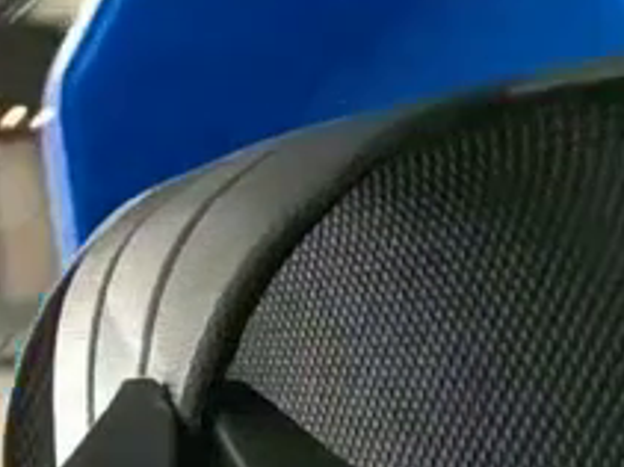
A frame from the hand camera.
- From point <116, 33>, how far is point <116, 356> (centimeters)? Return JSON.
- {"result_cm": 51.6}
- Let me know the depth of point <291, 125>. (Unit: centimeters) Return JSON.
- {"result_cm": 74.2}
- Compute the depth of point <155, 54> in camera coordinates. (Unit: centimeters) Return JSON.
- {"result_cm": 63.2}
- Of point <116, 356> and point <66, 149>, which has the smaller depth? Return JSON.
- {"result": "point <116, 356>"}
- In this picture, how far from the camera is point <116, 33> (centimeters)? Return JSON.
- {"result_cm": 60.6}
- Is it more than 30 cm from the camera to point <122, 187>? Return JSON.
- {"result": true}
